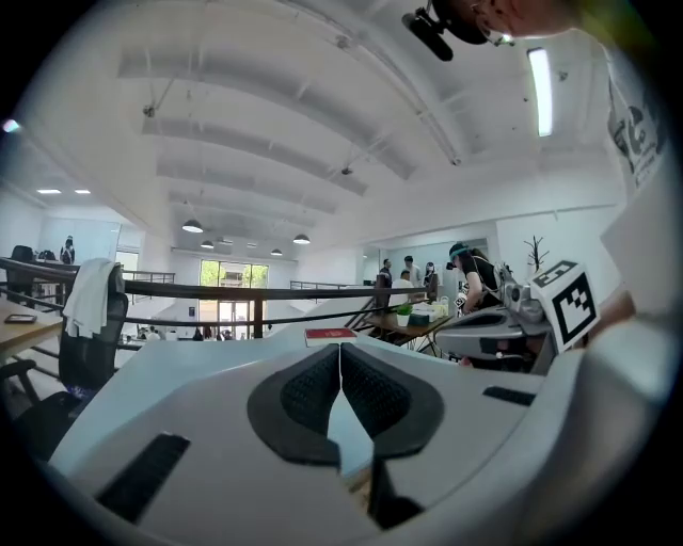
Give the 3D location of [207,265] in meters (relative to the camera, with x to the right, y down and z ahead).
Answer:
(-4.957, -0.112, 5.007)

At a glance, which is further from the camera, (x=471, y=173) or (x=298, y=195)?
(x=298, y=195)

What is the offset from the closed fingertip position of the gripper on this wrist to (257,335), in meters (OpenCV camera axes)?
(-0.579, 0.414, 0.883)

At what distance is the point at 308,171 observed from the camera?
3491 millimetres

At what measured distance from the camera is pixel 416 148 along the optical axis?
2.619 meters

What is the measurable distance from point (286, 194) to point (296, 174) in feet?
3.083

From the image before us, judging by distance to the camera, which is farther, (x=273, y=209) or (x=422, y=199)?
(x=273, y=209)

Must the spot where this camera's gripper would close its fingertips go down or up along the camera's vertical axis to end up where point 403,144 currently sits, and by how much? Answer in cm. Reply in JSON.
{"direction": "up", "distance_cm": 249.9}

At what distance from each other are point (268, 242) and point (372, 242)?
4.347m

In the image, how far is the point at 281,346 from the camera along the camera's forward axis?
76.2cm

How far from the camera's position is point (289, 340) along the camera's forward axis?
0.841 m

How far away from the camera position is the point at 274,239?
6.513 m

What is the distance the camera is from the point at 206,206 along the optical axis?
403.0 cm

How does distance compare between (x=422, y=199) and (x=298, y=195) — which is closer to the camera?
(x=422, y=199)

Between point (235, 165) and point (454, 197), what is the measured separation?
507.4cm

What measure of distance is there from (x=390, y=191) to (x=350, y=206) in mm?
1514

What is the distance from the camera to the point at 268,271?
243.31 inches

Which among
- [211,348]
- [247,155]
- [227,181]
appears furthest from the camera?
[227,181]

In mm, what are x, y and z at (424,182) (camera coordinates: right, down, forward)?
(1964, -2002, 3265)

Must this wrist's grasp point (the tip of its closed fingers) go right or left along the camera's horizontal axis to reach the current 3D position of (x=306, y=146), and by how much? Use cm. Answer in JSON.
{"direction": "left", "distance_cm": 71.8}

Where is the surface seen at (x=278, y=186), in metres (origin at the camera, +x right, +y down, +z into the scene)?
(-1.838, -2.422, 4.270)

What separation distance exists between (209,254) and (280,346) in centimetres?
630.8

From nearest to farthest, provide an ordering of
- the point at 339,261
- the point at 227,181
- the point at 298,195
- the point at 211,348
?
the point at 211,348
the point at 227,181
the point at 298,195
the point at 339,261

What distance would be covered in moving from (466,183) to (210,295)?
13.694 feet

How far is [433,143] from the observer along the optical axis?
235.3 cm

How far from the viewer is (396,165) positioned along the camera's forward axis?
3.181 metres

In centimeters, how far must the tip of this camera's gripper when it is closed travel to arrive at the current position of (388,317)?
164.8
